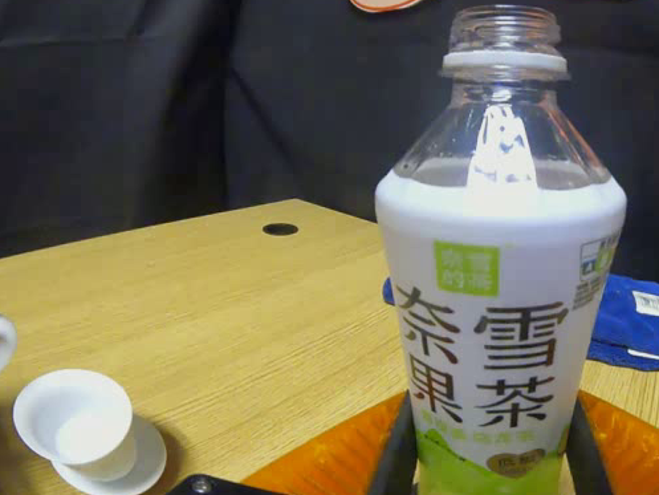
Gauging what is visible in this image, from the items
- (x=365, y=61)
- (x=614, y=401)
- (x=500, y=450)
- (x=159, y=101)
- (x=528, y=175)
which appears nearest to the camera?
(x=528, y=175)

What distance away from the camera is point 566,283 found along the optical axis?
70 mm

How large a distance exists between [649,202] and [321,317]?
36.0 cm

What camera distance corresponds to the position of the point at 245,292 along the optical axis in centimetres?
48.2

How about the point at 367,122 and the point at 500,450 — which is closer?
the point at 500,450

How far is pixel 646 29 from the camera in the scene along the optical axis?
280mm

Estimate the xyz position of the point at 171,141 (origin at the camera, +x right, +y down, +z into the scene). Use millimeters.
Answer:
(-379, -253, 907)

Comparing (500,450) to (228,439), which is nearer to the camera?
(500,450)

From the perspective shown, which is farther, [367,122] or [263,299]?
[367,122]

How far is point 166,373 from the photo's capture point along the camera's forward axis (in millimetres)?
337

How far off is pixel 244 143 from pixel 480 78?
3.128ft

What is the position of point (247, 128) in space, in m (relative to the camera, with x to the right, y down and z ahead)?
(-0.206, -0.299, 0.950)

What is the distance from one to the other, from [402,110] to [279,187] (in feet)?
1.25

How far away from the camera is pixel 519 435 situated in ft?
0.29

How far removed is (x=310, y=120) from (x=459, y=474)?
737mm

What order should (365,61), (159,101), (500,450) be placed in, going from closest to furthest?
(500,450), (365,61), (159,101)

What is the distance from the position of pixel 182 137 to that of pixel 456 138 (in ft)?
3.15

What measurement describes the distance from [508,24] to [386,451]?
0.12 m

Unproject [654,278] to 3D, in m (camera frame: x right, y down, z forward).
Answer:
(0.339, 0.045, 0.358)

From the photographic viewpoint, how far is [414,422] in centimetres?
11.8

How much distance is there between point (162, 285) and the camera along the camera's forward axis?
50.0cm

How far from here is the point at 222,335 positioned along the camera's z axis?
39.7 cm

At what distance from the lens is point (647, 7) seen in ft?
0.89
